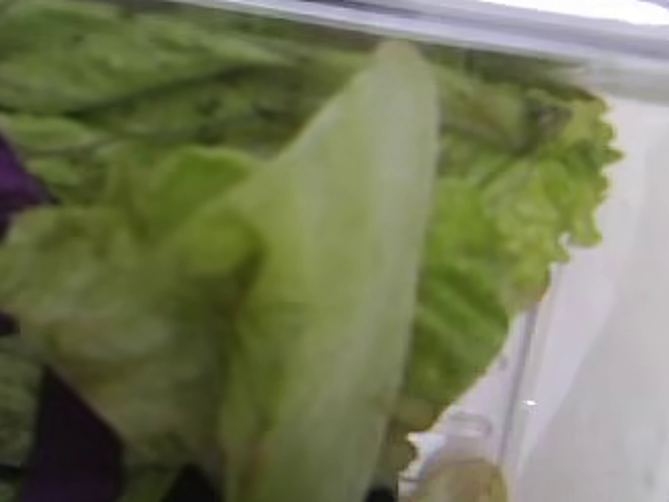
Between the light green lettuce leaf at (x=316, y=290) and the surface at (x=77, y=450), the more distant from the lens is the surface at (x=77, y=450).
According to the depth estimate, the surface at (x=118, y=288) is 11 cm from the camera.
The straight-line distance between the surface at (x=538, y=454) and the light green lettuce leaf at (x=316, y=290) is 8 cm.
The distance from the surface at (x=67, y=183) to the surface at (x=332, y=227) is 4 cm.
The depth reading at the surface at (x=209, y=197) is 10 cm.
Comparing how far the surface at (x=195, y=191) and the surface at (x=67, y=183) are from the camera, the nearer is the surface at (x=195, y=191).
